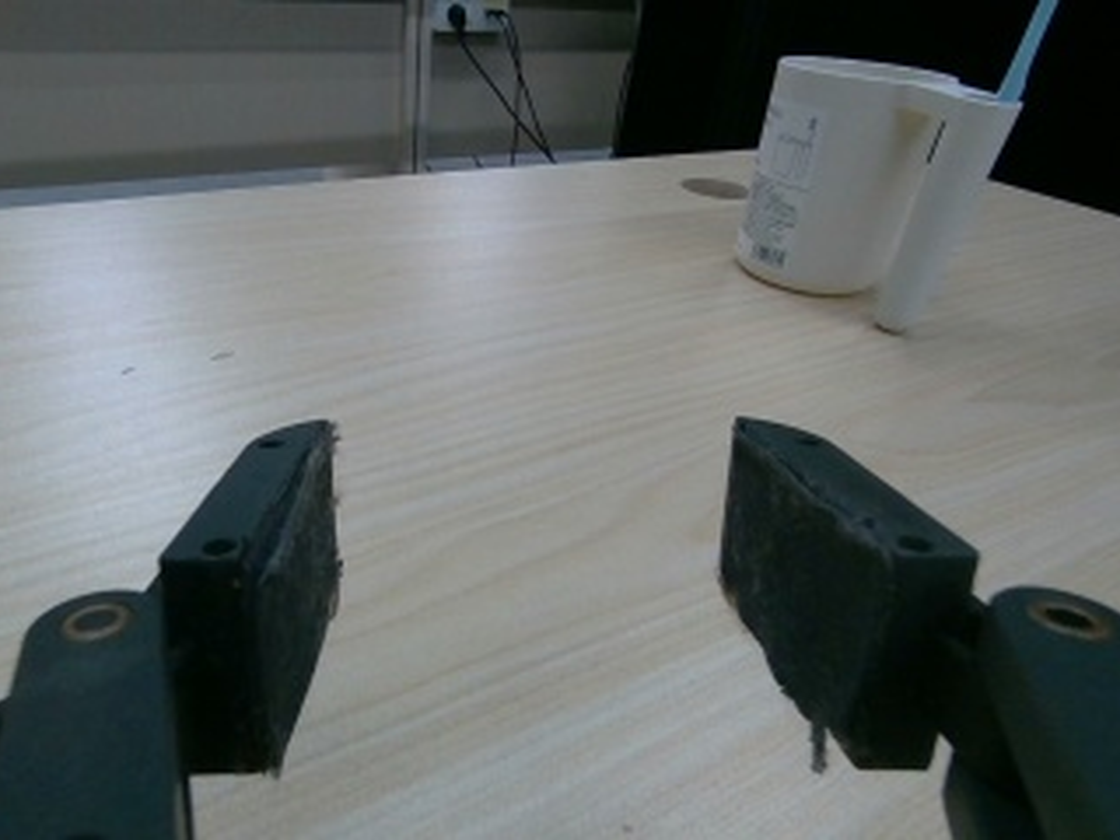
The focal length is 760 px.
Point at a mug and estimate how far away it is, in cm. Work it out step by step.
Pixel: (883, 134)
Opposite edges: (763, 140), (968, 222)
Size in pixels = √((968 − 763)² + (222 − 140)²) = 221 px
Actual size ≈ 9.3 cm
Distance from the camera = focal length × actual size / size in pixels = 760 × 9.3 / 221 = 32.0 cm
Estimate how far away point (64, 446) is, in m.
0.227
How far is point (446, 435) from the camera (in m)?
0.246
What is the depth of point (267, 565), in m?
0.073
